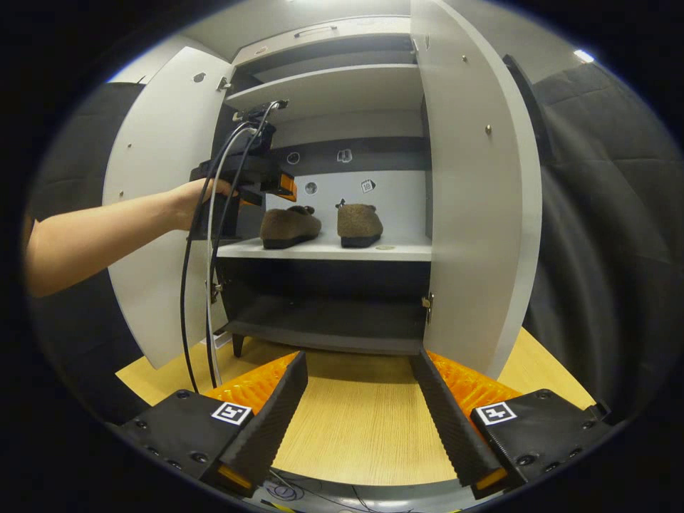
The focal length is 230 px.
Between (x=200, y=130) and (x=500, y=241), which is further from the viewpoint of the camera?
(x=200, y=130)

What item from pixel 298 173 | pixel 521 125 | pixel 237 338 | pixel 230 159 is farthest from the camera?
pixel 298 173

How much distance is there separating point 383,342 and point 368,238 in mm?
222

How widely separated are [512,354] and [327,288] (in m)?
0.61

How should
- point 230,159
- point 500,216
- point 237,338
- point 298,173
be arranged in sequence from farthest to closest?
point 298,173, point 237,338, point 230,159, point 500,216

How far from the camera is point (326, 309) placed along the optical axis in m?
0.56

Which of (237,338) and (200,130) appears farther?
(237,338)

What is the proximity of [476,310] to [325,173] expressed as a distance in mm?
569

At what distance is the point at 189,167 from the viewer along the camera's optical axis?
1.184 ft

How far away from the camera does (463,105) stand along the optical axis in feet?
0.46

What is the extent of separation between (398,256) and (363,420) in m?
0.34

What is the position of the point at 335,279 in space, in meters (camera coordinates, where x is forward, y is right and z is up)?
(0.662, -0.020, -0.076)

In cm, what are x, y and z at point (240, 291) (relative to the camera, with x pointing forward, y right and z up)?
(54.3, -26.4, -10.0)

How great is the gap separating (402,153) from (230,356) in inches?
29.99

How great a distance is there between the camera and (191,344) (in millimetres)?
360

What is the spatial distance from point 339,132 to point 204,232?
507mm

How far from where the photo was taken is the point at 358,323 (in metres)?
0.48

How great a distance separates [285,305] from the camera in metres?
0.58

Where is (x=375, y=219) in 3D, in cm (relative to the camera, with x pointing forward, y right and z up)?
(42.6, 6.4, 8.0)

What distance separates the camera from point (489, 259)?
14.1cm

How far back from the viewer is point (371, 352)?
1.244 ft

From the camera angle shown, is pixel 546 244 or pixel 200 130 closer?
pixel 200 130

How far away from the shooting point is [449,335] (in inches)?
8.98
